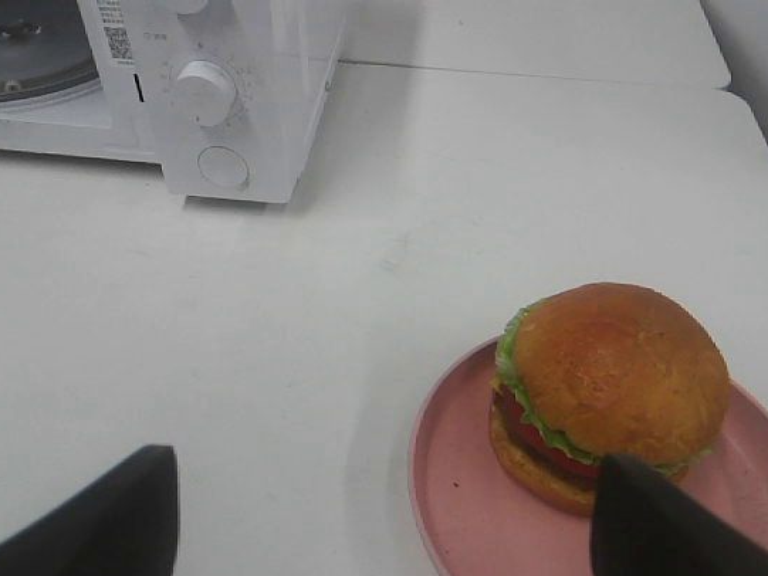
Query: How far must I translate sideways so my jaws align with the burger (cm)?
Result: right: 10.1 centimetres
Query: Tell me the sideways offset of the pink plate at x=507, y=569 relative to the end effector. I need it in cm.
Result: right: 5.9 centimetres
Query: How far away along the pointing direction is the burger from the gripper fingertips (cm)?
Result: roughly 18.3 centimetres
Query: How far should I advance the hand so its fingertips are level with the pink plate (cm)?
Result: roughly 18.0 centimetres
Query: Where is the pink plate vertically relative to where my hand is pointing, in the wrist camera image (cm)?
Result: down: 17.0 centimetres
